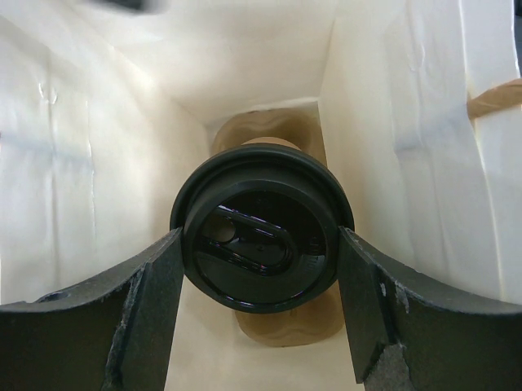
Q1. How broad is the black lid, in cm? Just the number.
A1. 7.6

Q2. distance camera the black lid
(Unit: cm) Just the number.
A2. 13.7

